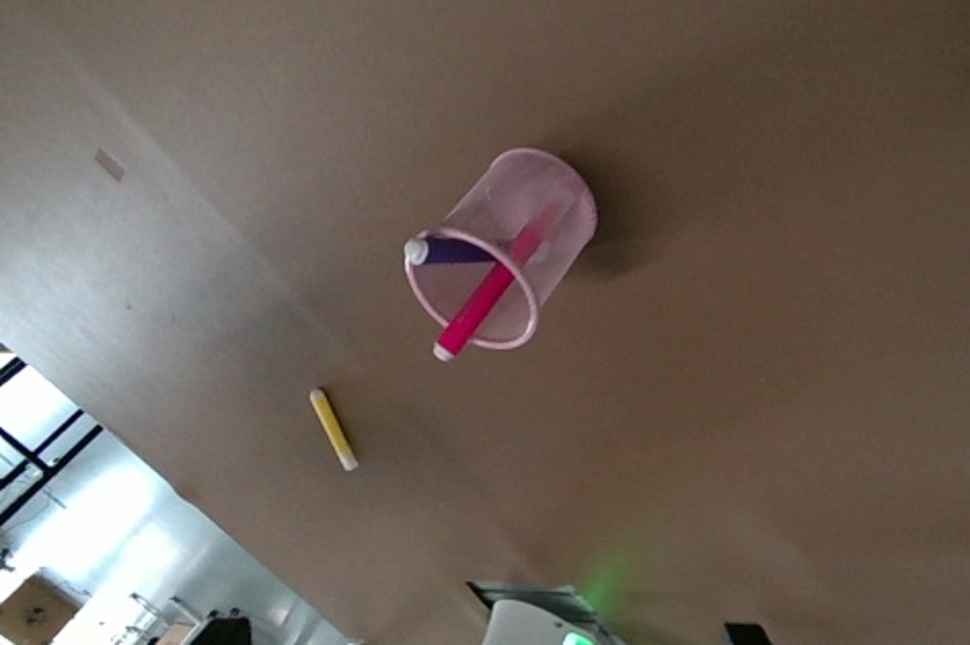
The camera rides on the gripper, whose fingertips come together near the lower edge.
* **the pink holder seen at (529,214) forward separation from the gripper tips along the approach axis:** 31.7 centimeters
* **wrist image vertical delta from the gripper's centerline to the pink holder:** 10.5 centimeters up
